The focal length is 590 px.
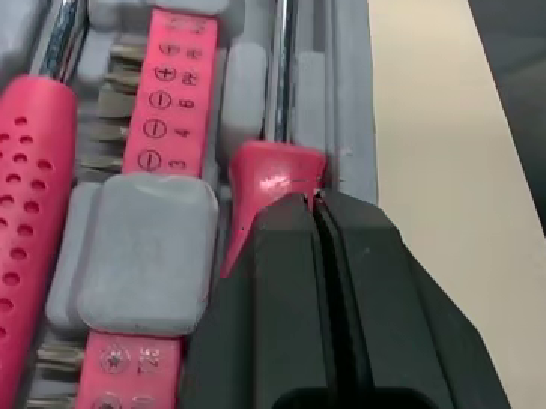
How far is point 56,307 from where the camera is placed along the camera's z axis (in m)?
0.107

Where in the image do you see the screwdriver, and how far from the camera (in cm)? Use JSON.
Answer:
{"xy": [286, 23], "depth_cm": 14.8}

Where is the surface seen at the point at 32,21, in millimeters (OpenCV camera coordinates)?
(-57, -43, 137)

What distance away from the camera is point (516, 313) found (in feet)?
0.446

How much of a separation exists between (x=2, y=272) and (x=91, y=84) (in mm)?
50

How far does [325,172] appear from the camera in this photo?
0.397 ft

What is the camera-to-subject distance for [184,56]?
0.445 ft

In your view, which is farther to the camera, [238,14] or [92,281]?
[238,14]

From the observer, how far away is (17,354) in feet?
0.335

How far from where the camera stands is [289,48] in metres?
0.145

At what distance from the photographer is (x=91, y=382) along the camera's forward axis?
10.0 cm

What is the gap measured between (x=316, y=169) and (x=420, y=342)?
0.183 ft

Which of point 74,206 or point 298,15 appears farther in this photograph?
point 298,15

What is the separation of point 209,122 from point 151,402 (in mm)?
60

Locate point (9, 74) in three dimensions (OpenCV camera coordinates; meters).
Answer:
(-0.059, -0.029, 0.129)

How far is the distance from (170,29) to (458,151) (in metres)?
0.079

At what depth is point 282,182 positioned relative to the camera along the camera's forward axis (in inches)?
4.56

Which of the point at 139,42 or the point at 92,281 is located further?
the point at 139,42
